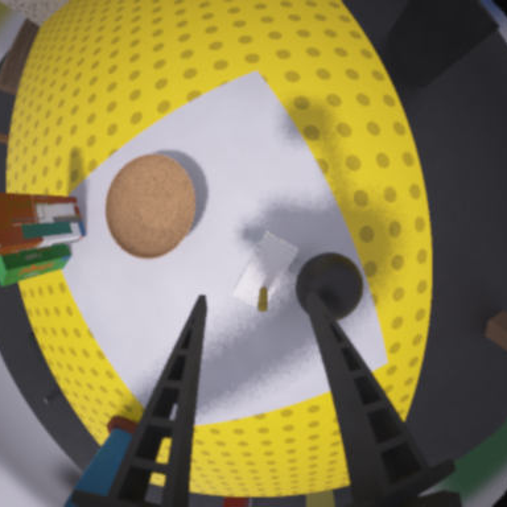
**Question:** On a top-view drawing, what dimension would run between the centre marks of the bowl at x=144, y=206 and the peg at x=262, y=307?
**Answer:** 4.9 inches

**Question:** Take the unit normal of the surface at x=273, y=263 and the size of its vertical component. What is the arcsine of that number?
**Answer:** 90 degrees

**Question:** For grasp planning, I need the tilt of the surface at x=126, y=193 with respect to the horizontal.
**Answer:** 41 degrees

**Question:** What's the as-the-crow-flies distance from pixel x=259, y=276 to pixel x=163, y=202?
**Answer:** 4.5 inches

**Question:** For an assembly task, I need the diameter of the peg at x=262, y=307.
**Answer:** 0.3 inches

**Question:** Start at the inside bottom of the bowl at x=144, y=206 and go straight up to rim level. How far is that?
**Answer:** 1.0 inches

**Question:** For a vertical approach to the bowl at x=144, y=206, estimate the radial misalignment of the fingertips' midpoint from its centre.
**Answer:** 4.5 inches

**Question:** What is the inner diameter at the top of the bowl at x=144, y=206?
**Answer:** 3.6 inches

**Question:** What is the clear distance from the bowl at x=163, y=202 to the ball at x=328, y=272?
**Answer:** 3.7 inches

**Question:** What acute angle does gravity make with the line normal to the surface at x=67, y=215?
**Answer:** 90 degrees

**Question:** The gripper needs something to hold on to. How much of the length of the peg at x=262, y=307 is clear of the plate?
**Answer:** 1.5 inches

